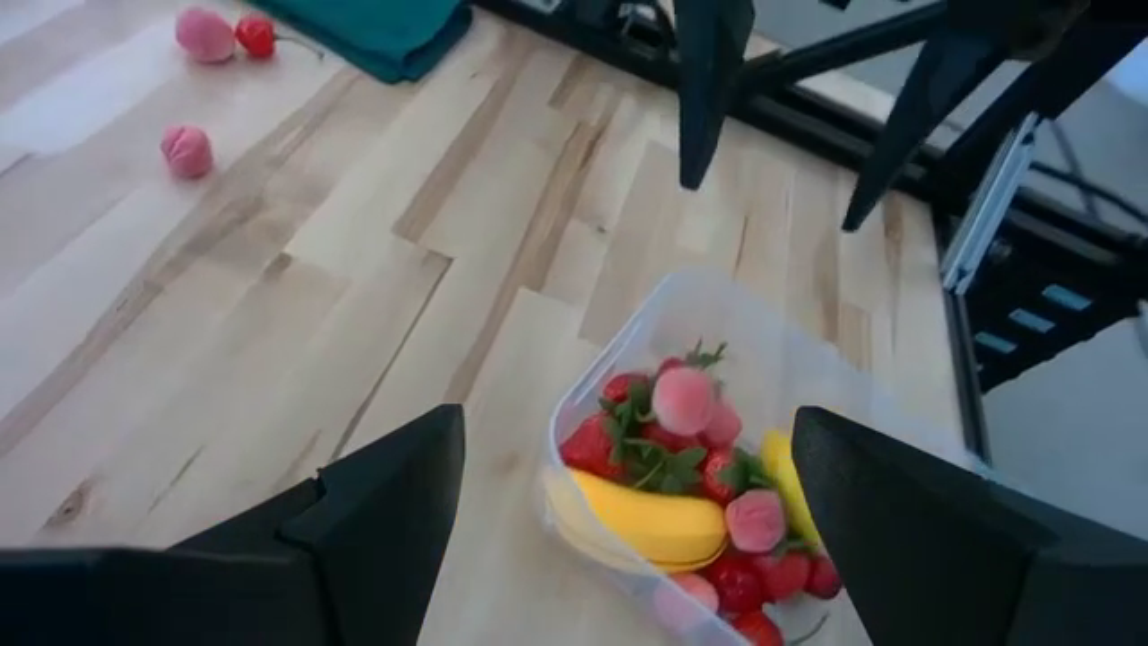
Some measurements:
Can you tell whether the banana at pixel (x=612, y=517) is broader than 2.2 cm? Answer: Yep
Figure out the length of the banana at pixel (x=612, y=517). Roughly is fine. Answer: 8 cm
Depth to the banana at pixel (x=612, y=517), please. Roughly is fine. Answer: 26 cm
